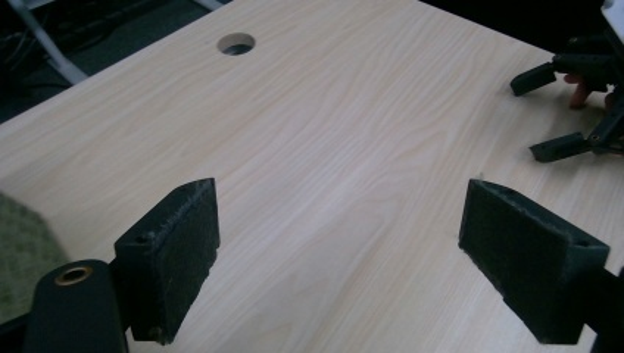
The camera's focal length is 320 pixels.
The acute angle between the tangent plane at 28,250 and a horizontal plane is 90 deg.
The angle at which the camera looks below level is 57 deg.
